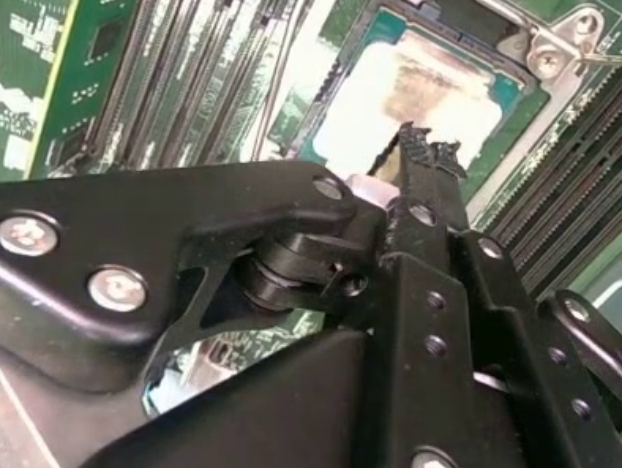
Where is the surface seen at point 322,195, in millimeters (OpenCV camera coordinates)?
(2, -7, 111)

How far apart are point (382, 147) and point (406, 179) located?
0.129ft

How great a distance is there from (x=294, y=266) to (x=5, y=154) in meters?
0.132

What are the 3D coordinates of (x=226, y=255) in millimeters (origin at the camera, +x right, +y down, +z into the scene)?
(-13, 3, 99)

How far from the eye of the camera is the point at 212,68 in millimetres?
174

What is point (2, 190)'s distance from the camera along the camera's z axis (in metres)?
0.076

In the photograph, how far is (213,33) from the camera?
0.168m

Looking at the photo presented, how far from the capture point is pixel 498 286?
0.365ft

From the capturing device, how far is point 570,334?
0.109 metres

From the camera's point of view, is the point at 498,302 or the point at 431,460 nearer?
the point at 431,460

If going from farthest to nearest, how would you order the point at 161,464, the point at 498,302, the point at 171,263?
the point at 498,302 → the point at 171,263 → the point at 161,464

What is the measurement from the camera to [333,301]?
0.112 m

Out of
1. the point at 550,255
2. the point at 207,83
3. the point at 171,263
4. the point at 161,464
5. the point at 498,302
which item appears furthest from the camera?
the point at 550,255

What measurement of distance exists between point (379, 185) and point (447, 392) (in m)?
0.078

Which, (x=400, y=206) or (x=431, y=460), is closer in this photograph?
(x=431, y=460)

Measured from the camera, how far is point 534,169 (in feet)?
0.608

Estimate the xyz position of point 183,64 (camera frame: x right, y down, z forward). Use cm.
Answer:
(-3.4, -4.6, 17.3)

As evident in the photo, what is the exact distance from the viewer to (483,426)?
82 millimetres

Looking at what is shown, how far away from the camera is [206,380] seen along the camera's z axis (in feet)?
0.851

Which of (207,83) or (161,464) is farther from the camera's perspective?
(207,83)

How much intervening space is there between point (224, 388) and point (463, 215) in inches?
3.24

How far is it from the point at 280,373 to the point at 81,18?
10.1cm
